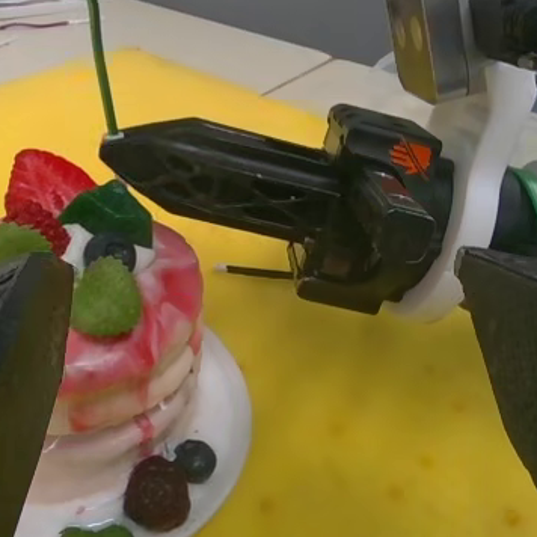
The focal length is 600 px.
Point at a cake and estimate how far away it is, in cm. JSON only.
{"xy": [135, 340], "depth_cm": 15.5}
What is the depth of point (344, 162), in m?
0.174
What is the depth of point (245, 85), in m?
0.552
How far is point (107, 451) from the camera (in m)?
0.164
